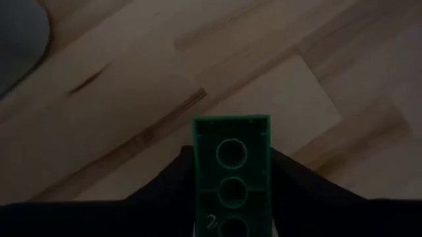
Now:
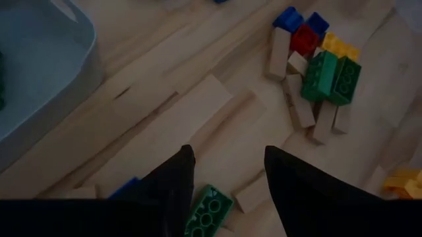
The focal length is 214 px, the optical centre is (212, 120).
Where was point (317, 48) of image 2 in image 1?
out of view
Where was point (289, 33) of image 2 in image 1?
out of view
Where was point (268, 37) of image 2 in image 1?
out of view
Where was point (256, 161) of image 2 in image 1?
out of view
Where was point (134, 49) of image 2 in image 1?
out of view
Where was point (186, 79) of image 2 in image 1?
[234, 63]
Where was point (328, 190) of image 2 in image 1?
on the gripper
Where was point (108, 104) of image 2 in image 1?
[56, 103]
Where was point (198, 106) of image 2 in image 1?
hidden
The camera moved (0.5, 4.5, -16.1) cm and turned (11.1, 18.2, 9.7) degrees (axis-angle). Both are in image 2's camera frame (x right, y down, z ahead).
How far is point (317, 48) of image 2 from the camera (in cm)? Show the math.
Same point in image 1: out of view, so can't triangulate
Estimated depth ≈ 31.8 cm
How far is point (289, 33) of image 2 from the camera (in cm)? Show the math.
Same point in image 1: out of view, so can't triangulate
Estimated depth ≈ 30.9 cm
